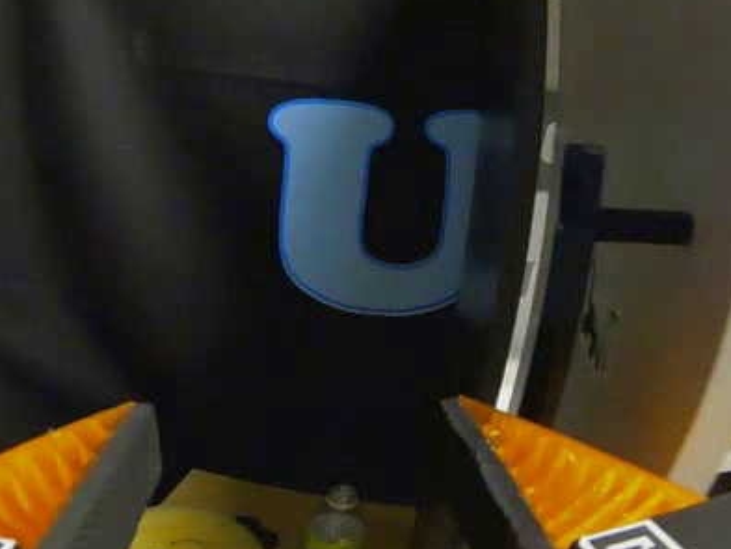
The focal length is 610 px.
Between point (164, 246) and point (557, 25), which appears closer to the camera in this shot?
point (557, 25)

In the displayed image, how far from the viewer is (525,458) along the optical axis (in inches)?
5.14

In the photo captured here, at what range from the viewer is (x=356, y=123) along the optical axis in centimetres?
77.5

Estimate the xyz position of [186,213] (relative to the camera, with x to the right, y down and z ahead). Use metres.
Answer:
(-0.252, -0.093, 0.812)

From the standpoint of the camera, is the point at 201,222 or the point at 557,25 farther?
the point at 201,222

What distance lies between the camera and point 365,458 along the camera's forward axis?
3.069 ft

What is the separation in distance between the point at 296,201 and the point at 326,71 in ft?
0.681

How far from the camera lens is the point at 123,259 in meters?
0.826

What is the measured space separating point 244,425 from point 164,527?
0.318 metres

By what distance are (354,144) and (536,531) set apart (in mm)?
732

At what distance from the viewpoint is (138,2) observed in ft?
2.342

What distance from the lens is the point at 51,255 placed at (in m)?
0.804

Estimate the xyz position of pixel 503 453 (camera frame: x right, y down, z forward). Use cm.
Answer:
(3.3, 4.9, 13.4)

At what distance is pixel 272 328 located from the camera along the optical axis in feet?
2.845

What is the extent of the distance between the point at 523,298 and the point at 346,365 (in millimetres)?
532

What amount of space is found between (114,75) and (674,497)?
84.4 centimetres

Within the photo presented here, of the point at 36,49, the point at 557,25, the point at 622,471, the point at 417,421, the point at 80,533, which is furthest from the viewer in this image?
the point at 417,421

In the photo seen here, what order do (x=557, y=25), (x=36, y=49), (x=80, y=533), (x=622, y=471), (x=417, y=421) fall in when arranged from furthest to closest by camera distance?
(x=417, y=421) → (x=36, y=49) → (x=557, y=25) → (x=622, y=471) → (x=80, y=533)

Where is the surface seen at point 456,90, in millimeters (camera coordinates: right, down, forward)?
(127, -274, 757)

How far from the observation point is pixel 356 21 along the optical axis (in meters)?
0.731

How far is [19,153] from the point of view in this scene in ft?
2.419

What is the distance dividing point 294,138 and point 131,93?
0.816 feet

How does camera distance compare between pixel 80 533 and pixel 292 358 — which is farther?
pixel 292 358
